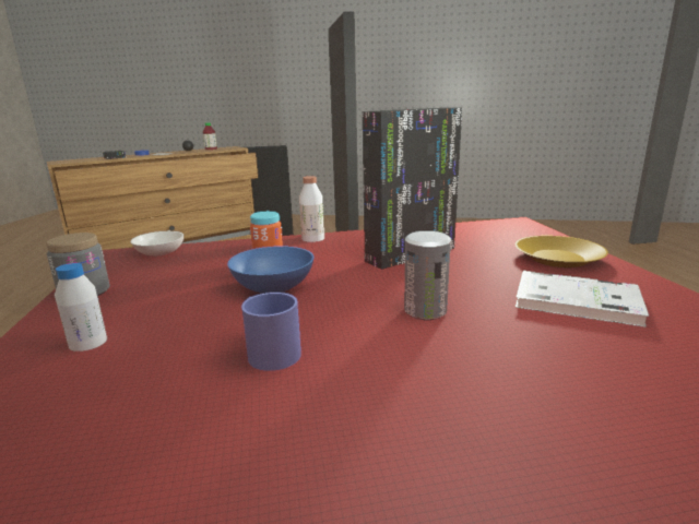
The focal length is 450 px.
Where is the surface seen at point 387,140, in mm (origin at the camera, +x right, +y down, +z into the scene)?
(67, -217, 803)

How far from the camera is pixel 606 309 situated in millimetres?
653

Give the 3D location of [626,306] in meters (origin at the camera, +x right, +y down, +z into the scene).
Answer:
(0.407, 0.065, 0.662)

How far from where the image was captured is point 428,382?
527 mm

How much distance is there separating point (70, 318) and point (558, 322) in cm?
67.9

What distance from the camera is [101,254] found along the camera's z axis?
2.591 ft

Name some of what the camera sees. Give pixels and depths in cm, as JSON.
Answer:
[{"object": "can", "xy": [426, 274], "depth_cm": 64.6}, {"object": "jar", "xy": [82, 253], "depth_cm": 75.4}, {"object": "plate", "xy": [560, 250], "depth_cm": 94.6}, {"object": "box", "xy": [409, 178], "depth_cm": 85.7}]

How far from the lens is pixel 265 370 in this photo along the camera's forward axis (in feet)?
1.837

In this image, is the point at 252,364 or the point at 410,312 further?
the point at 410,312

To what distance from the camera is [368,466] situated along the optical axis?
0.409 meters

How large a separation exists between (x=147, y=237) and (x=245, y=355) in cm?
58.0

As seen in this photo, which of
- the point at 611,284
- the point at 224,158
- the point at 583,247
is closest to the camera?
the point at 611,284

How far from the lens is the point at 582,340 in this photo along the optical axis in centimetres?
60.9

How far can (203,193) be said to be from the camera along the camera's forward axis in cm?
232.4

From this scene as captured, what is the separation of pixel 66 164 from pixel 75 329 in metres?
1.697

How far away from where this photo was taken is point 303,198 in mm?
1035

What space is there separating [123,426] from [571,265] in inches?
30.52

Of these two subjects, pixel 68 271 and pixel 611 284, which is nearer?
pixel 68 271
